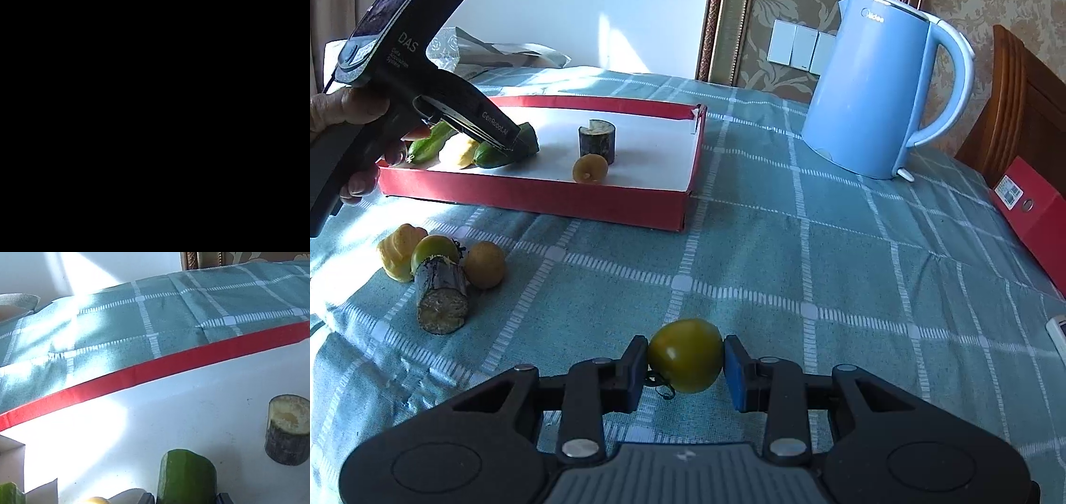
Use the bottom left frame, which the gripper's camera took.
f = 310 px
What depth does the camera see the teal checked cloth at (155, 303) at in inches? 15.8
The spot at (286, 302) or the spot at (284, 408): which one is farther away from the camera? spot at (286, 302)
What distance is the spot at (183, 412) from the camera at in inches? 9.1
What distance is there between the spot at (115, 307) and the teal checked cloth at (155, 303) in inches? 2.1
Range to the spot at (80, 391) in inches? 9.2
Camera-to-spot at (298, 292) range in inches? 15.1
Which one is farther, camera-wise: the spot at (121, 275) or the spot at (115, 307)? spot at (121, 275)
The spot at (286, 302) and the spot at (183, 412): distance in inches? 9.3
